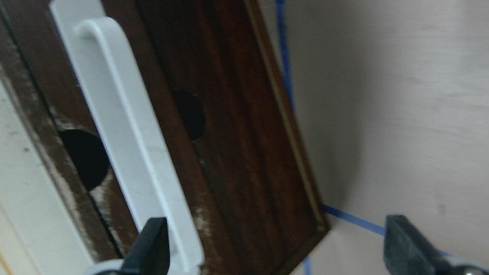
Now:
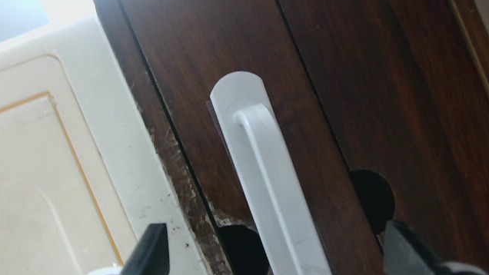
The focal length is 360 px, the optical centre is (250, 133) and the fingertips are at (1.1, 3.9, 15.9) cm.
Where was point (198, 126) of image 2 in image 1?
[37, 33]
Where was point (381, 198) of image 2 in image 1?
[195, 113]
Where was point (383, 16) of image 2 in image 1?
out of view
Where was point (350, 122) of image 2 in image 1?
[172, 52]
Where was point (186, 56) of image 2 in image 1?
out of view
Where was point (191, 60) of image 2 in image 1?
out of view
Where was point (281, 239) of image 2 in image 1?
[127, 128]
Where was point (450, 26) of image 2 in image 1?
out of view
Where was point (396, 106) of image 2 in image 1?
[204, 45]
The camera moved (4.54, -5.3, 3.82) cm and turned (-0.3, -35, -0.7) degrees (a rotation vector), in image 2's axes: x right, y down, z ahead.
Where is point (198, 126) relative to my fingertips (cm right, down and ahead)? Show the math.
Match in image 1: (37, 33)
Lens distortion: small
Without the rotation = (37, 33) rotated by (0.3, 35, 0.7) degrees = (279, 44)
Disparity in y = 44 - 126 = -82 px
Pixels from centre = 44 - 133 = -89 px
Depth = (focal length × move down - pixels from centre × move ahead) / disparity = (360 × (-5.3) - (-89) × 3.82) / (-82) = (-1908 - (-339.98)) / (-82) = -1568.02 / (-82) = 19.1 cm
Right of the camera = (x - centre x) × depth / focal length = (198 - 250) × 19.1 / 360 = -2.8 cm
Down from the camera = (y - centre y) × depth / focal length = (126 - 133) × 19.1 / 360 = -0.4 cm
From the fingertips = (right, down, depth) - fingertips = (-2.8, -0.4, 19.1) - (1.1, 3.9, 15.9) = (-3.9, -4.3, 3.2) cm
Would the fingertips close on that exact spot? no
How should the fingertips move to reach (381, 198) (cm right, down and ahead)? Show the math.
Match in image 1: (195, 113)
Lens distortion: small
Without the rotation = (195, 113) rotated by (0.3, 35, 0.7) degrees = (428, 110)
Disparity in y = 110 - 198 = -88 px
Pixels from centre = 110 - 133 = -23 px
Depth = (focal length × move down - pixels from centre × move ahead) / disparity = (360 × (-5.3) - (-23) × 3.82) / (-88) = (-1908 - (-87.86)) / (-88) = -1820.14 / (-88) = 20.7 cm
Right of the camera = (x - centre x) × depth / focal length = (381 - 250) × 20.7 / 360 = 7.5 cm
Down from the camera = (y - centre y) × depth / focal length = (198 - 133) × 20.7 / 360 = 3.7 cm
From the fingertips = (right, down, depth) - fingertips = (7.5, 3.7, 20.7) - (1.1, 3.9, 15.9) = (6.4, -0.2, 4.8) cm
Would the fingertips close on that exact spot? no
